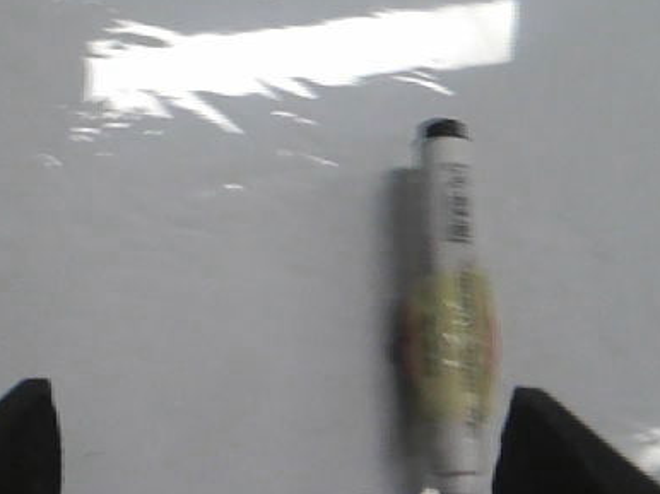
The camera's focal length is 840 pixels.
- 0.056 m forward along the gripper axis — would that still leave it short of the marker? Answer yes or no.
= yes
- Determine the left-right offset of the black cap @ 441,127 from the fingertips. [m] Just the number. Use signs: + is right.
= 0.052
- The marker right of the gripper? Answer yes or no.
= yes
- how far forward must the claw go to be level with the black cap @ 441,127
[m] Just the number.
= 0.159
